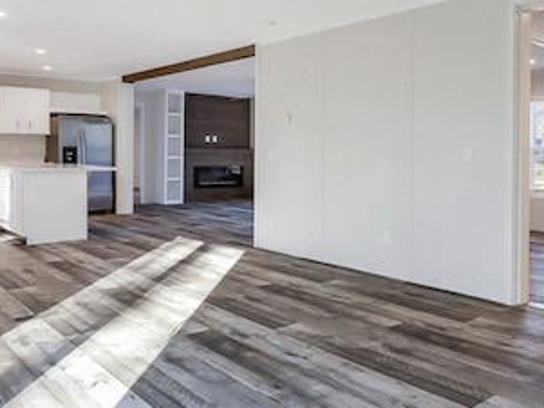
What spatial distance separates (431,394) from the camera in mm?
2765

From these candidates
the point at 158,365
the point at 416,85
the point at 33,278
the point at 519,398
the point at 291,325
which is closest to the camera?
the point at 519,398

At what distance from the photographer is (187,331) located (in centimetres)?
393

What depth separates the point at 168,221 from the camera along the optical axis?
378 inches

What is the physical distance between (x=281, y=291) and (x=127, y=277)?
1.58 m

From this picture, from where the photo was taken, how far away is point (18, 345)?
3.82 m

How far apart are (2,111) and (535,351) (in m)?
9.21

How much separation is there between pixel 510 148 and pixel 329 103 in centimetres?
219

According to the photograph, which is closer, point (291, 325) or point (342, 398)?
point (342, 398)

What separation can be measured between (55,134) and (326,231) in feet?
21.8

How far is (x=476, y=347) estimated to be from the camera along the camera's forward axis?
334cm

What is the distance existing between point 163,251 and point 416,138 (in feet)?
11.3

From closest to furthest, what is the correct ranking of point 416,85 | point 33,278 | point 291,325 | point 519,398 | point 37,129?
point 519,398
point 291,325
point 416,85
point 33,278
point 37,129

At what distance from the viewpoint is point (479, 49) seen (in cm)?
414

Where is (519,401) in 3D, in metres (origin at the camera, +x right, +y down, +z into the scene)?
(1.20, 0.95, 2.62)

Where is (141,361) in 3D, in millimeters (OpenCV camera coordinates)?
(-696, 870, 3426)

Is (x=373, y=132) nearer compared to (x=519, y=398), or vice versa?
(x=519, y=398)

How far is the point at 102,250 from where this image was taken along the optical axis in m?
7.10

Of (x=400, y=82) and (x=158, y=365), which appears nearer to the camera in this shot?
(x=158, y=365)

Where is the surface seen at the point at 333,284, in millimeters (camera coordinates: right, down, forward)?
(575, 709, 5060)

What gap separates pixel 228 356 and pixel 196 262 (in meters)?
2.79

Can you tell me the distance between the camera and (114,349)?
12.0 ft

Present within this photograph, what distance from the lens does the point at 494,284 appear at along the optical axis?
424 cm
